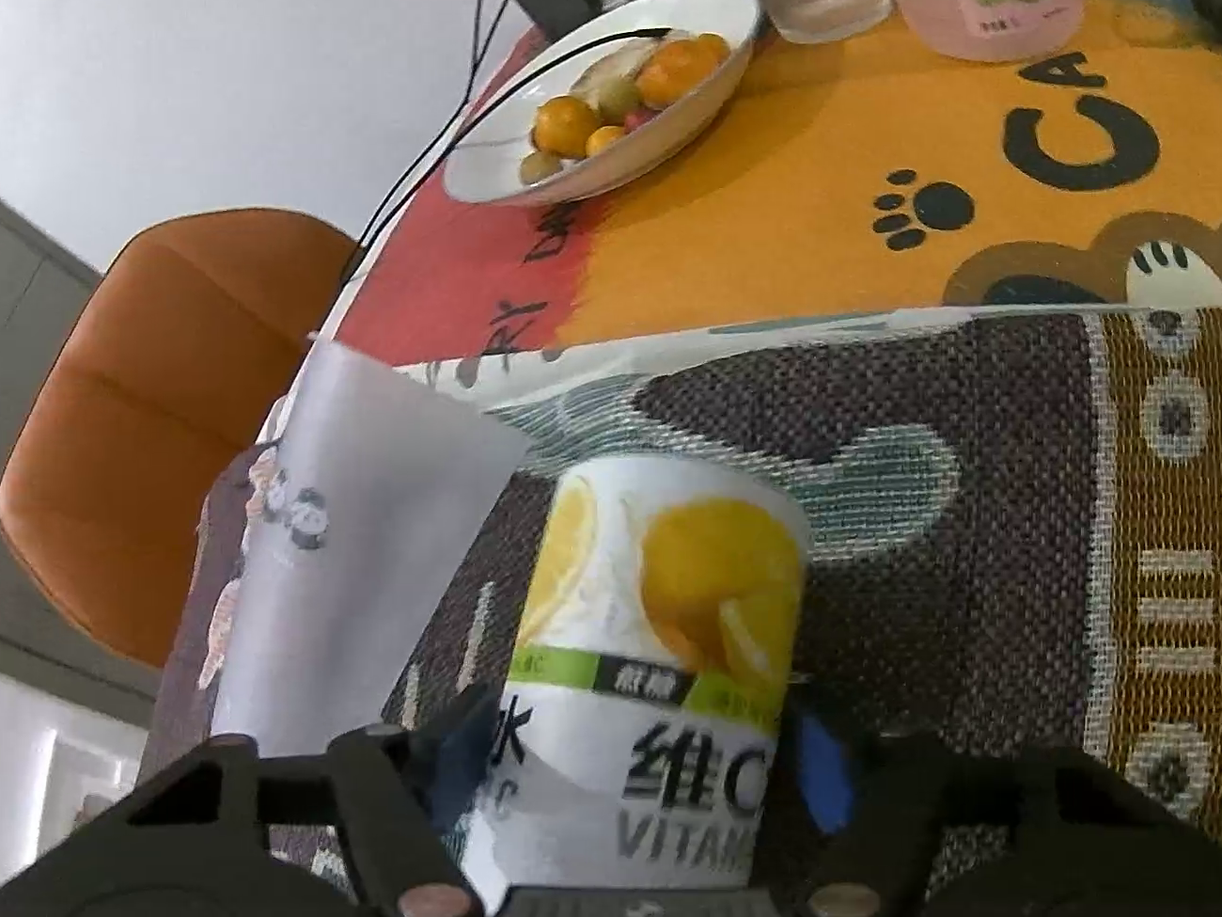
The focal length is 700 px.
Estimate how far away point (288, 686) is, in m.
0.20
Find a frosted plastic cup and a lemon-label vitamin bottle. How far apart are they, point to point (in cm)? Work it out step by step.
Frosted plastic cup: pixel (347, 561), depth ≈ 19.8 cm
Lemon-label vitamin bottle: pixel (657, 656), depth ≈ 12.3 cm
Gap in the image plane ≈ 9.2 cm
Depth gap = 19.8 − 12.3 = 7.5 cm
Total distance = √(gap in the image plane² + depth gap²) = √(9.2² + 7.5²) = 11.9 cm
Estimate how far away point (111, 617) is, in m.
0.46
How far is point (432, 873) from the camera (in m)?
0.07
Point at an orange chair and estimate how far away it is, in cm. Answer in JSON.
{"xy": [148, 411], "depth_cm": 55.2}
